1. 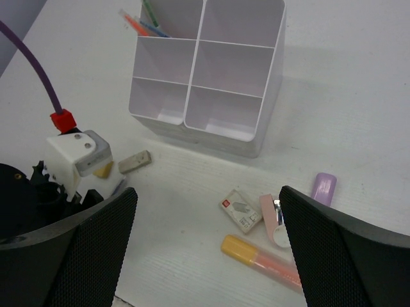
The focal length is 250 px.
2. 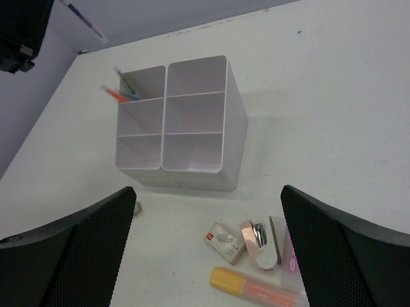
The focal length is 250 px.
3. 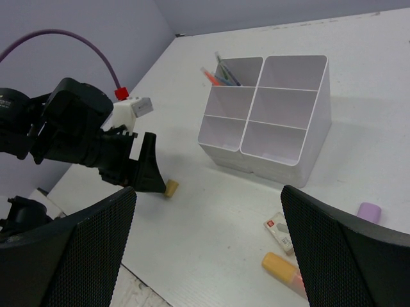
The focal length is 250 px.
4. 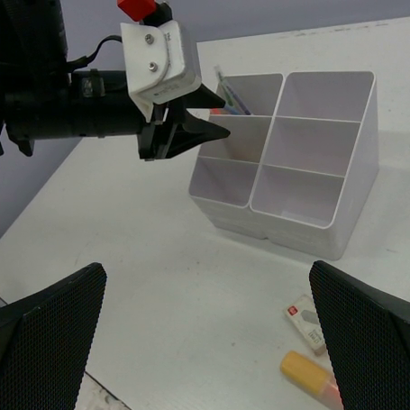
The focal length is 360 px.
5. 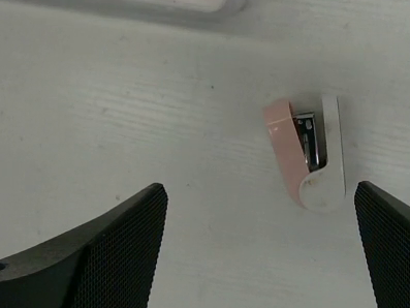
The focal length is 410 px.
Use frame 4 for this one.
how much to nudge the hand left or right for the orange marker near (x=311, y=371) 93 mm right
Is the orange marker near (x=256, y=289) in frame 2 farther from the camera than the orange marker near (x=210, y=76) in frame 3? no
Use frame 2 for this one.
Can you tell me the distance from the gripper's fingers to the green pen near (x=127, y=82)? 331 mm
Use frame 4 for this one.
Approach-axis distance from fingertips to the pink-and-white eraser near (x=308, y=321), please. 65 mm
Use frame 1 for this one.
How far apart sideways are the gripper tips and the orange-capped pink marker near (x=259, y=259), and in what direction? 60 mm right
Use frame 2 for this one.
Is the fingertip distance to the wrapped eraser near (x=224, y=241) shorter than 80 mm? no
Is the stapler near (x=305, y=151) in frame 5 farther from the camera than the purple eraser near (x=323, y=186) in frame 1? no
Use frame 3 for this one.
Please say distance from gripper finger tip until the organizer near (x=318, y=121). 271 mm
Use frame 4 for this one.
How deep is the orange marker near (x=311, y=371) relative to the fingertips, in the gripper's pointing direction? 18 mm
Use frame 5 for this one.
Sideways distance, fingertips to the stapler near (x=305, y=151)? 24 mm right
